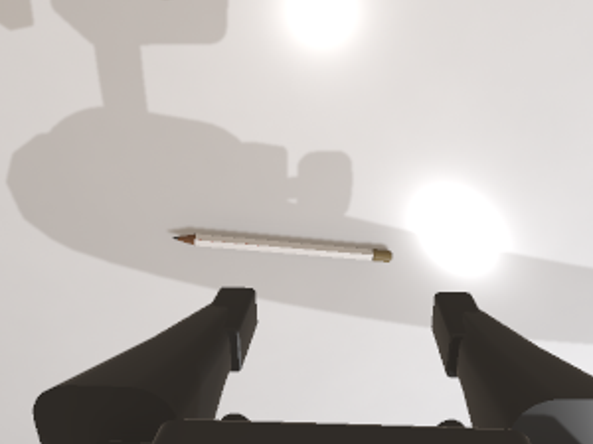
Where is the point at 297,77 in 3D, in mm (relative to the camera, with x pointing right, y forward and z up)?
(2, 190, 70)

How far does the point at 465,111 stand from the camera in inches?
8.00

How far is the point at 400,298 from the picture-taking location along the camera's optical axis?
26.1cm

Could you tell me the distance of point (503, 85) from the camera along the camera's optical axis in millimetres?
198

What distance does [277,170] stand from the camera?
8.35 inches

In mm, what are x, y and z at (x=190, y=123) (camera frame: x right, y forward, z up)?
(-49, 197, 48)

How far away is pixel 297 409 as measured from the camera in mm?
301

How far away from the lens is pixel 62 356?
0.849 ft

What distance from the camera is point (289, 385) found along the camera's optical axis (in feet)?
0.948

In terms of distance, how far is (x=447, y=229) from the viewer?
0.238 metres
